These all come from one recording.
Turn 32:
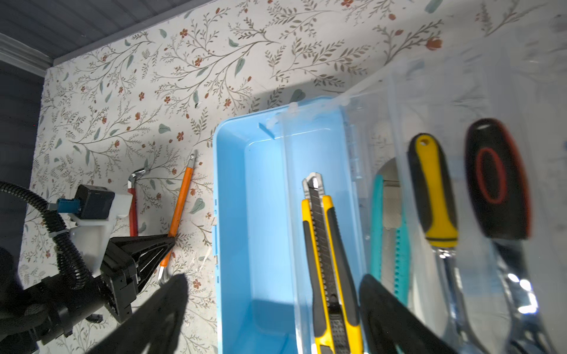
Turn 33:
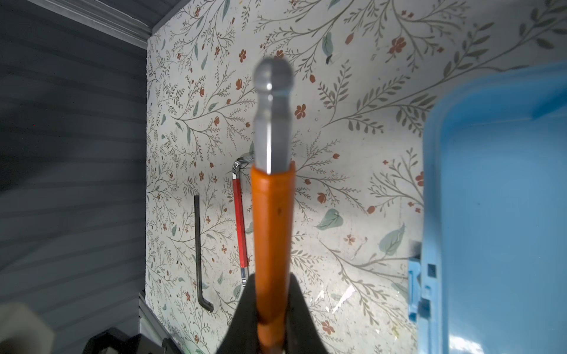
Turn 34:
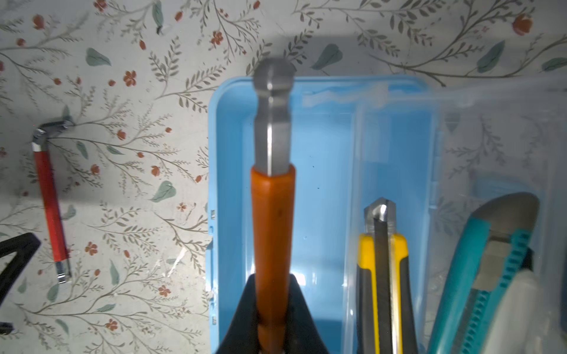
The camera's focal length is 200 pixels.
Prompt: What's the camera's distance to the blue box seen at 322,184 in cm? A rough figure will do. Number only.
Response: 21

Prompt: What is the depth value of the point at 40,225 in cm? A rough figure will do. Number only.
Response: 25

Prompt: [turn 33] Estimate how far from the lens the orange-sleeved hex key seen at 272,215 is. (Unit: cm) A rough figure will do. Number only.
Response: 5

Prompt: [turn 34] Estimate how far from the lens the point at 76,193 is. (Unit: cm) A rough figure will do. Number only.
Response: 24

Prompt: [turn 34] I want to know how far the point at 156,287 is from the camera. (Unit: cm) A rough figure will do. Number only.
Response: 24

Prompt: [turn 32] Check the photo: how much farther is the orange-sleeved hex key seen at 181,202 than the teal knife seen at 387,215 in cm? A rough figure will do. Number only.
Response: 17

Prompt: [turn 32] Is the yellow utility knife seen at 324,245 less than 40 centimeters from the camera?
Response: yes

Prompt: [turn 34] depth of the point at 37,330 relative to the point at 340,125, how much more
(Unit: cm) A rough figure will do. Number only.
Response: 7

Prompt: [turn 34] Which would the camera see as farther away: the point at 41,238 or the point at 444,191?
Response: point at 41,238

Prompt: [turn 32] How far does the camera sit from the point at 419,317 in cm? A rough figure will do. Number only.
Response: 14

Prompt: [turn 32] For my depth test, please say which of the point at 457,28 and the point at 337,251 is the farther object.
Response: point at 457,28

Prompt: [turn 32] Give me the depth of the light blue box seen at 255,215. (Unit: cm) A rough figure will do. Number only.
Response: 29

